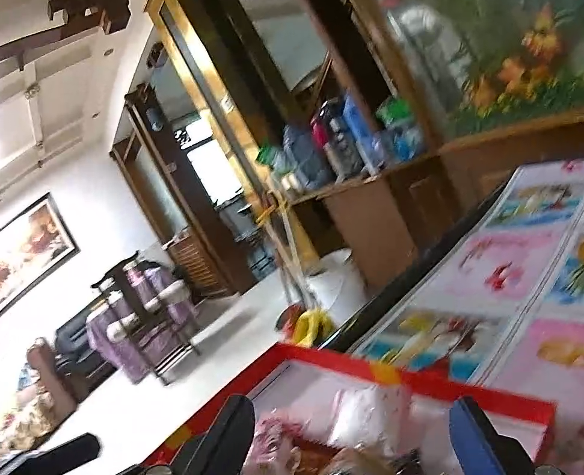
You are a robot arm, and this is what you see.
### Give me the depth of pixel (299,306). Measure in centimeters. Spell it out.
Two hundred thirty-eight centimetres

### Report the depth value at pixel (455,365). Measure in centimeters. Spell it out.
Twenty-five centimetres

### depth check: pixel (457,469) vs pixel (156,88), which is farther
Pixel (156,88)

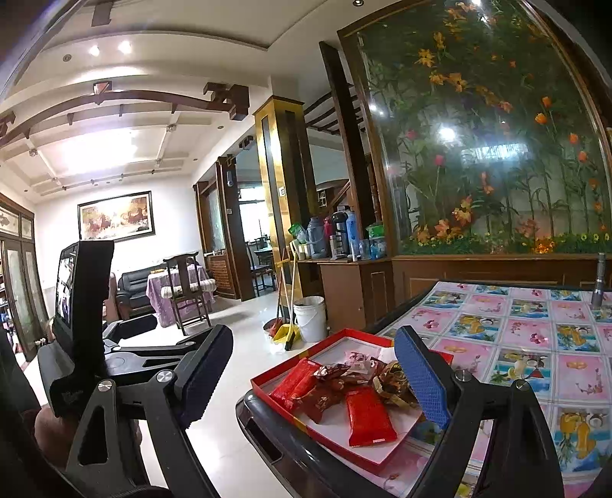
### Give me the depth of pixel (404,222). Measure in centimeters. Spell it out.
One hundred sixty-four centimetres

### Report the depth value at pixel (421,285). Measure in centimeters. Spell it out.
One hundred fifty-four centimetres

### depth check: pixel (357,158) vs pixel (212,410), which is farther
Pixel (357,158)

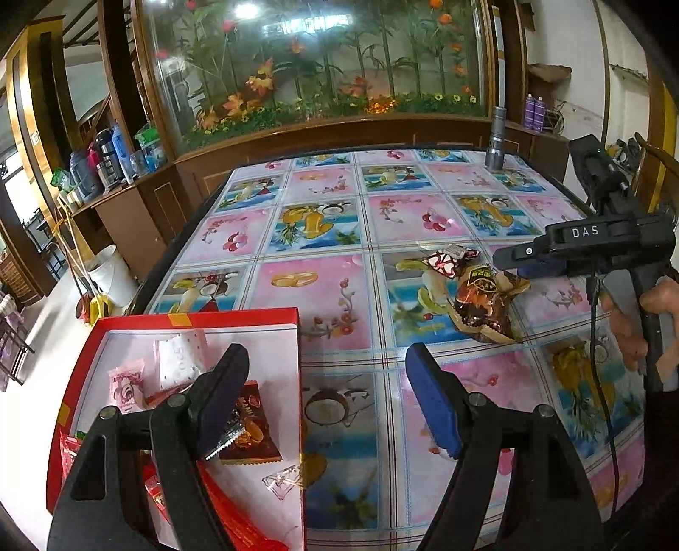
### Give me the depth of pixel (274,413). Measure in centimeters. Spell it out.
Eighteen centimetres

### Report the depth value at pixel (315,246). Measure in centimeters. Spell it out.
Thirty-four centimetres

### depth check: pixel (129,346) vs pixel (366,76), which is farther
Pixel (366,76)

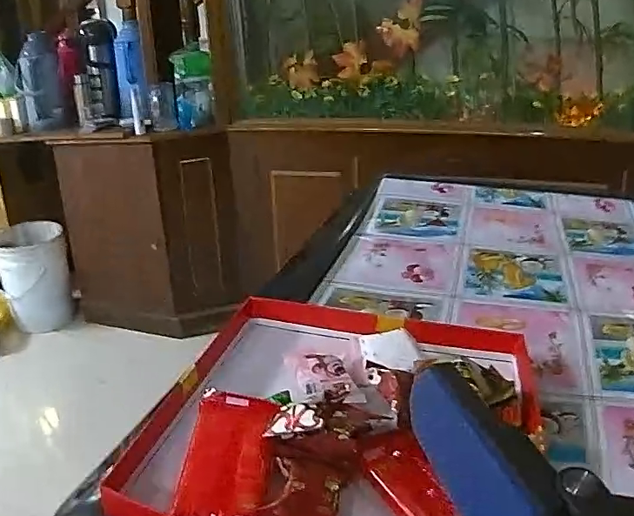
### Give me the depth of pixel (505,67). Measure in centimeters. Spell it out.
One hundred fifty-one centimetres

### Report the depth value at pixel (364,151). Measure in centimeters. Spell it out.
One hundred sixty-one centimetres

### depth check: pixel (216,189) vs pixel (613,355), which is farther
Pixel (216,189)

